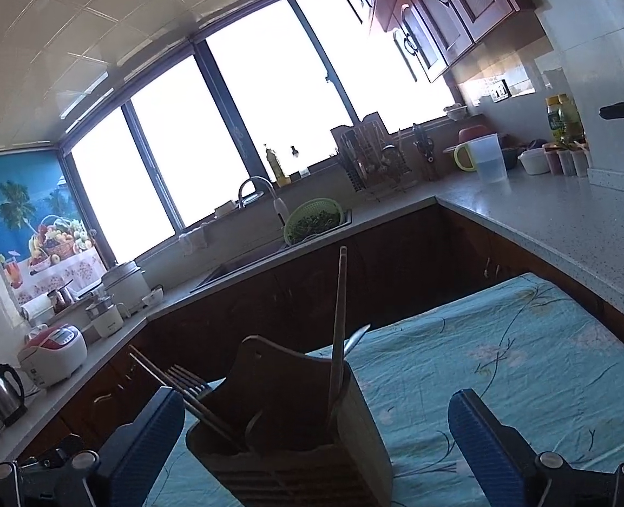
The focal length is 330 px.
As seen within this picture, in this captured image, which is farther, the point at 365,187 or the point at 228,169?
the point at 228,169

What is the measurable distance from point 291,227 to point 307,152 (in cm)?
56.2

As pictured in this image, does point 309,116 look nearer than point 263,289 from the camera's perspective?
No

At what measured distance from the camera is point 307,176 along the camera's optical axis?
1.782 m

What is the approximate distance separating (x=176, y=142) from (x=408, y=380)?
210.9 cm

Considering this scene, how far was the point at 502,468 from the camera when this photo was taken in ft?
0.201

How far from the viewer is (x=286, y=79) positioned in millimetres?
1833

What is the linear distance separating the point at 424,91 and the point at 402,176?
64.5 centimetres

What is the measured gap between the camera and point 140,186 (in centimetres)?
208.4

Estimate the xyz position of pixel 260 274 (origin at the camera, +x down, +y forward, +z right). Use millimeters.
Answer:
(85, 1363, -212)

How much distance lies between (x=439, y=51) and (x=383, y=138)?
55.2 centimetres

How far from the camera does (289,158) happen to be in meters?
1.842

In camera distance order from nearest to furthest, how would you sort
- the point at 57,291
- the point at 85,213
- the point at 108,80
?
1. the point at 57,291
2. the point at 108,80
3. the point at 85,213

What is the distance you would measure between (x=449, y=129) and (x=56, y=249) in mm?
2521

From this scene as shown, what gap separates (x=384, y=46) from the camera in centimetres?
168.7

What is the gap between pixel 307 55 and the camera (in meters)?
1.781

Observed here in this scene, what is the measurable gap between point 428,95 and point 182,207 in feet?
5.616

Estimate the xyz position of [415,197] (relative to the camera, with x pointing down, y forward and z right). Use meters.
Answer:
(-0.231, 1.291, 0.416)

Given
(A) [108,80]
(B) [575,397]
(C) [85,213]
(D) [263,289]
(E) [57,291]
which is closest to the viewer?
(B) [575,397]

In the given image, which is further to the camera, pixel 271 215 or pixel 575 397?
pixel 271 215

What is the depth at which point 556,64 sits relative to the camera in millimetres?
754

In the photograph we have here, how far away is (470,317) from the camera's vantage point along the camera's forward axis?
460 mm

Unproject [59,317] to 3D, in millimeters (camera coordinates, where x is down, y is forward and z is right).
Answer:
(308, 1453, -1425)
